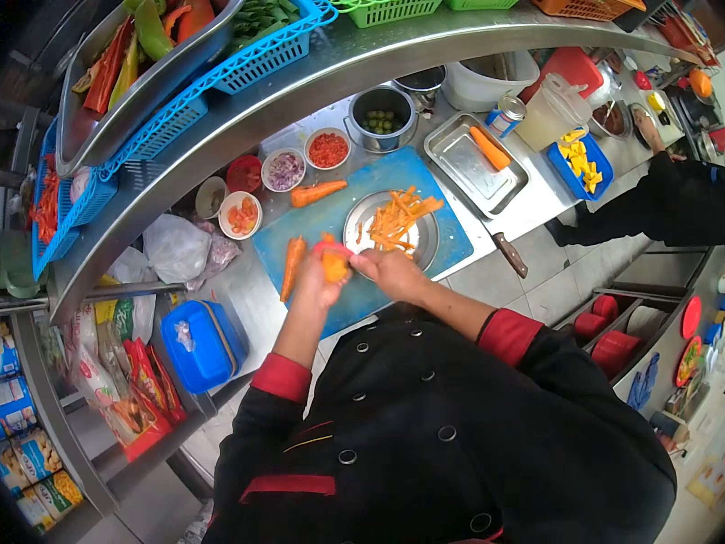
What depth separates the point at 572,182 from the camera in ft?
1.883

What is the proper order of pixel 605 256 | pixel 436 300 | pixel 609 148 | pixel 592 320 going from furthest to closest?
pixel 605 256
pixel 592 320
pixel 609 148
pixel 436 300

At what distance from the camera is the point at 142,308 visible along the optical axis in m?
0.509

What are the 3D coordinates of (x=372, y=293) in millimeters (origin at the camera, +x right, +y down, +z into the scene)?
(21, 46, 609)

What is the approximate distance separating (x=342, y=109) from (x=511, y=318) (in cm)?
61.1

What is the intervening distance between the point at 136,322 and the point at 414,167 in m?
0.763

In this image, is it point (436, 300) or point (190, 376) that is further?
point (190, 376)

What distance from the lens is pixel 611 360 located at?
0.775 meters

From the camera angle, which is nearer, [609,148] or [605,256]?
[609,148]

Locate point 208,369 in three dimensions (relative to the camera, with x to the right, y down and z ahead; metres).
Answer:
(-0.384, 0.238, 0.588)

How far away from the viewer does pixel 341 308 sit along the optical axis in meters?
0.624

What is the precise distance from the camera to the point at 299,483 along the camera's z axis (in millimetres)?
189

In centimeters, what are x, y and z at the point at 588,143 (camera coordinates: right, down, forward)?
(65.8, -38.3, 55.0)

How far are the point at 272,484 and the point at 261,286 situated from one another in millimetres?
521

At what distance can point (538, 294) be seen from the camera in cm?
144.3

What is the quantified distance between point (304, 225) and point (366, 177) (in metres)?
0.178

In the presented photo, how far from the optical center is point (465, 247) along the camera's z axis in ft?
1.998

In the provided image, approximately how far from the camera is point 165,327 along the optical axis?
568 mm

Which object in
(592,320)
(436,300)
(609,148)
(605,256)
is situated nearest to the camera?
(436,300)

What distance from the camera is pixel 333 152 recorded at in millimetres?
608

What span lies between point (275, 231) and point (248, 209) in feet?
0.300

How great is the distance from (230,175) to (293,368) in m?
0.516

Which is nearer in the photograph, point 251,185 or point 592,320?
point 251,185
